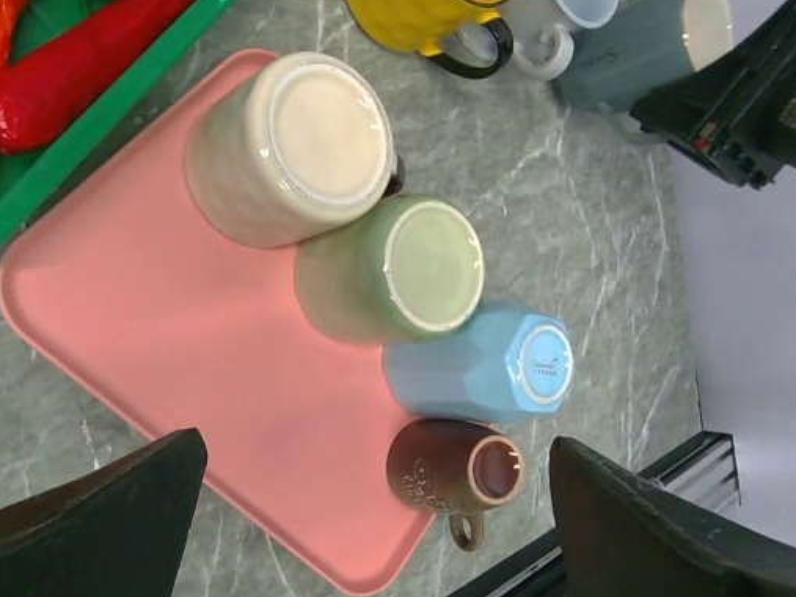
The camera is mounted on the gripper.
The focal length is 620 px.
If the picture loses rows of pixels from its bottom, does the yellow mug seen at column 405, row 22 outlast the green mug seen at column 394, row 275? yes
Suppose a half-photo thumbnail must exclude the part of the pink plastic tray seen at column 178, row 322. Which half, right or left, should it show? right
